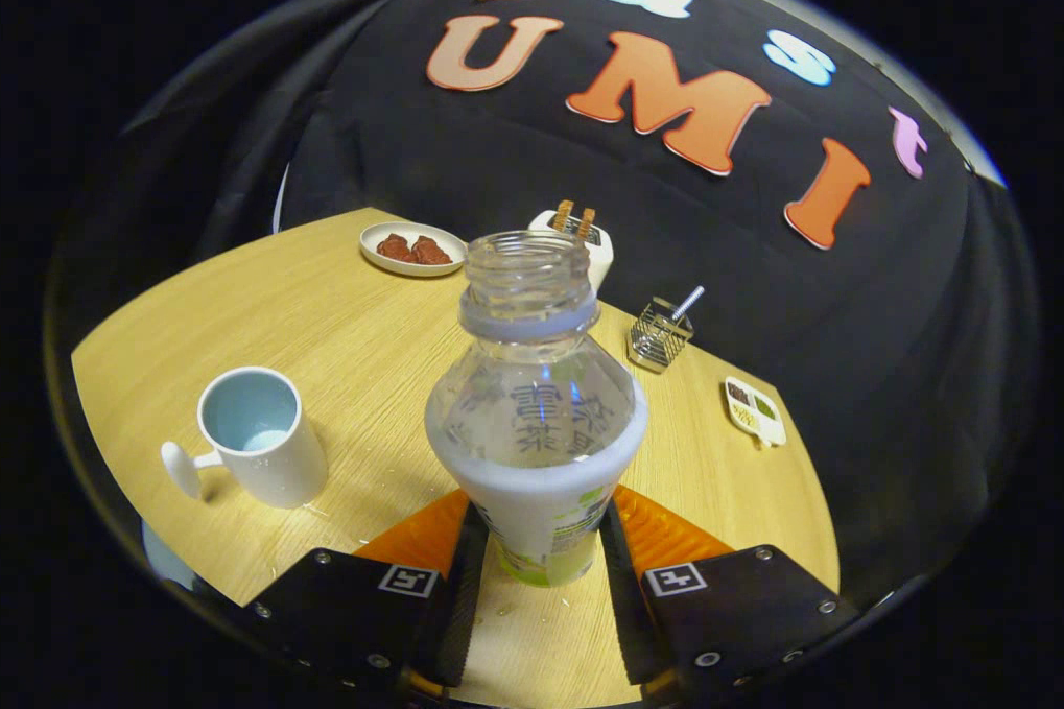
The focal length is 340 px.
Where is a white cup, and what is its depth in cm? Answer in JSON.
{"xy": [259, 435], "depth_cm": 20.5}
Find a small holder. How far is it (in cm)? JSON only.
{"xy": [658, 334], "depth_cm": 52.0}
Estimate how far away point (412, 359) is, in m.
0.369
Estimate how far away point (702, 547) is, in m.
0.081
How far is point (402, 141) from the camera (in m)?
0.598
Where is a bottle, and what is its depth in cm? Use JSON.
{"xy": [538, 404], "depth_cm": 7.7}
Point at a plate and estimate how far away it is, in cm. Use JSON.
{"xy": [407, 230], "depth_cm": 60.1}
